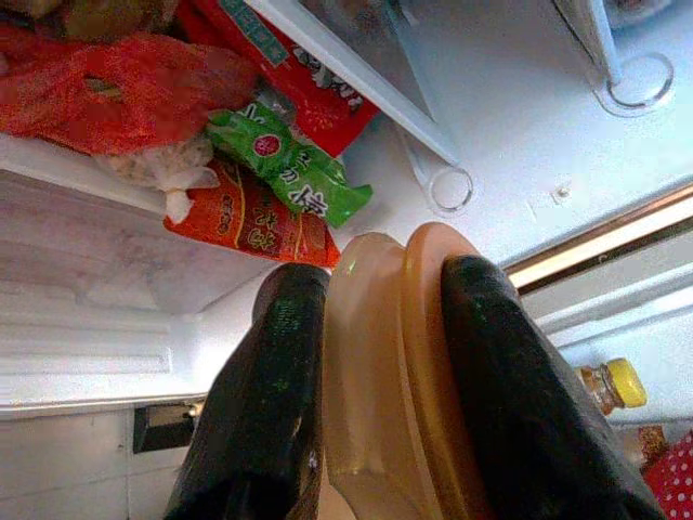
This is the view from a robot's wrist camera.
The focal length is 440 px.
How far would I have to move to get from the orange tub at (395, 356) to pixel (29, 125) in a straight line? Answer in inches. 13.7 in
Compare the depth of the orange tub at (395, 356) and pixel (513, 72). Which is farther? pixel (513, 72)
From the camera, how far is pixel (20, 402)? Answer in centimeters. 48.2 cm
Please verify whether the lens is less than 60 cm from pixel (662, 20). yep
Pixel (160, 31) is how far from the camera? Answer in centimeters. 33.9 cm
